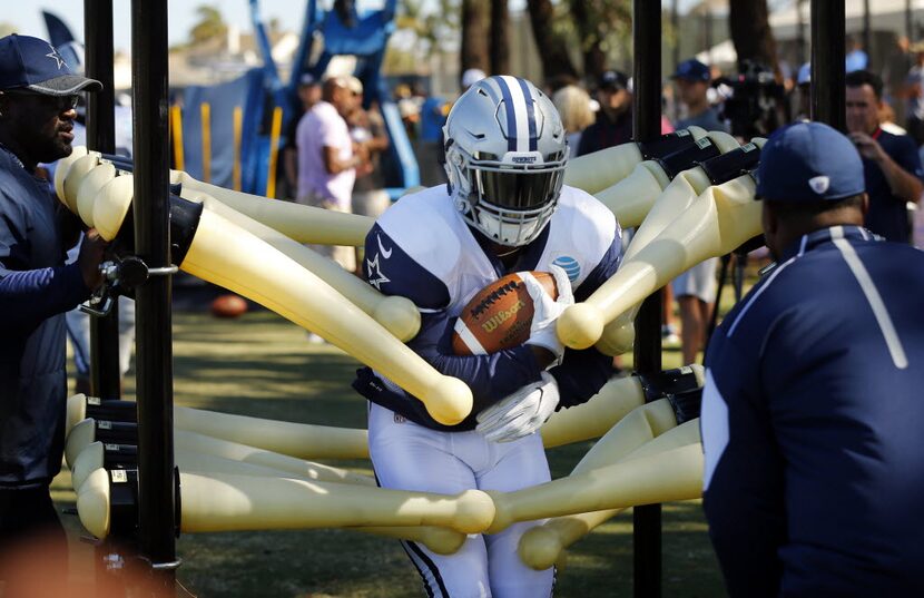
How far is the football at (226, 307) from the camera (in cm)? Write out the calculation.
Edge pixels: (210, 306), (248, 306)
Actual size: about 34.3 cm
Apparent size = 248 - 210 = 38 px
Focal length: about 1410 px
Distance = focal length * actual size / apparent size = 1410 * 34.3 / 38 = 1272.7 cm
